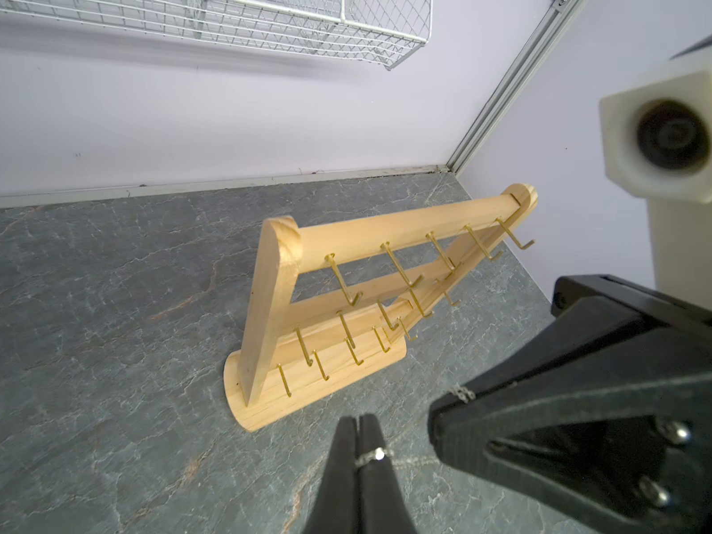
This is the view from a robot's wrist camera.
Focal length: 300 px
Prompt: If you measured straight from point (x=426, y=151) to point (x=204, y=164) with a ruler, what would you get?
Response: 51.7 centimeters

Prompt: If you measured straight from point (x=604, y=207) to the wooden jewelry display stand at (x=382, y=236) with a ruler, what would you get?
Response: 63.3 centimeters

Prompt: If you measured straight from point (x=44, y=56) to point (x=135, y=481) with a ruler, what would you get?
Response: 43.5 centimeters

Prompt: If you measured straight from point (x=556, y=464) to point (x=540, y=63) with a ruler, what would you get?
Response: 78.1 centimeters

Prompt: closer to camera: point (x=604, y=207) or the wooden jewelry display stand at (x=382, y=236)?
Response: It looks like the wooden jewelry display stand at (x=382, y=236) is nearer.

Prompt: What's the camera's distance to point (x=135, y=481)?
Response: The depth is 28.7 centimeters.

